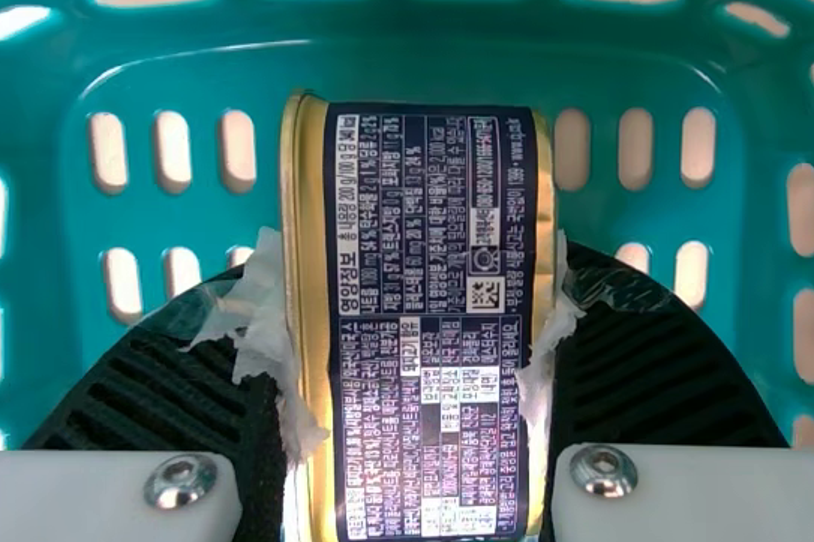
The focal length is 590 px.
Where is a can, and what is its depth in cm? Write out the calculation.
Pixel: (417, 207)
Edge pixels: (412, 105), (433, 539)
Size in pixels = sqrt((433 - 412)^2 + (539 - 105)^2) = 435 px
True size ≈ 8.5 cm
Depth = focal length * true size / size in pixels = 590 * 8.5 / 435 = 11.5 cm
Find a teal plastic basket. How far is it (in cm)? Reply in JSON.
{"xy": [738, 38], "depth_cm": 14.1}
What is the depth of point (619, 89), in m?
0.156
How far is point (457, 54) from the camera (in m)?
0.152
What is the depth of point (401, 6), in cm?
13.7
